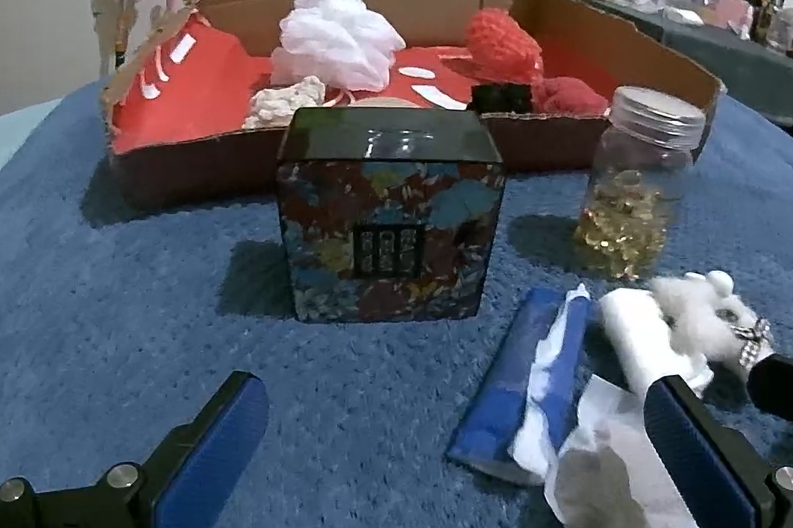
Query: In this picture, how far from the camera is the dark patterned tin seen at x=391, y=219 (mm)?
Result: About 136 millimeters
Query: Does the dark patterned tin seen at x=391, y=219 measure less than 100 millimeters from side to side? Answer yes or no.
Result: Yes
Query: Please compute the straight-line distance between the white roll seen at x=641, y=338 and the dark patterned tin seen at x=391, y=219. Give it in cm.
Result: About 9.1 centimeters
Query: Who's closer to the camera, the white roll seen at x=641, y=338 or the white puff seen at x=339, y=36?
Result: The white roll
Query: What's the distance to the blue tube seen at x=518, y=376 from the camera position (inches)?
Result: About 5.3 inches
